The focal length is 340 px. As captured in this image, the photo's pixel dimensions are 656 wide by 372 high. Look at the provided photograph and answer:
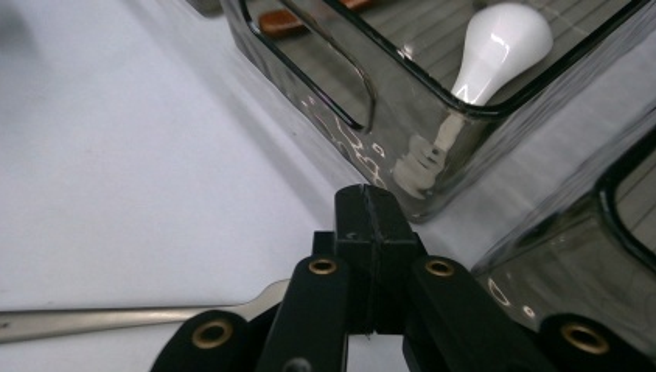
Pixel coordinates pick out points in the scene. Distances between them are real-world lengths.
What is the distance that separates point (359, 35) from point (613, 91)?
16.0 cm

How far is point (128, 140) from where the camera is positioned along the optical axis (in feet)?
0.553

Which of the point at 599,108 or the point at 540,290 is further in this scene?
the point at 599,108

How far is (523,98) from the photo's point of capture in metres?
0.077

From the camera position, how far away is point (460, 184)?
0.408ft

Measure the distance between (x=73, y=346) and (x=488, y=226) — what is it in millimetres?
172

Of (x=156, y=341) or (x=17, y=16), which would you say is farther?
(x=17, y=16)

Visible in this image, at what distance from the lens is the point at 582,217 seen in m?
0.069

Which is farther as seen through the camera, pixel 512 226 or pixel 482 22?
pixel 482 22

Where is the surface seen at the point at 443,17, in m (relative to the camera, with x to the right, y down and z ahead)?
(0.068, -0.098, 0.197)

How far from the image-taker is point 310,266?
7.1 cm

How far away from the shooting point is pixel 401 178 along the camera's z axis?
123mm

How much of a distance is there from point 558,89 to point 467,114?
1.76 inches

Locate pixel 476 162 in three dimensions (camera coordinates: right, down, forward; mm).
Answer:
(48, -7, 108)

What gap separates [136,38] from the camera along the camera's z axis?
0.202 metres

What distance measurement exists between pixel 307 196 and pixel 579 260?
0.101m

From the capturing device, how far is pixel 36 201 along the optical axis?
0.156 metres

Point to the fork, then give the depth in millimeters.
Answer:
[115, 319], 130 millimeters
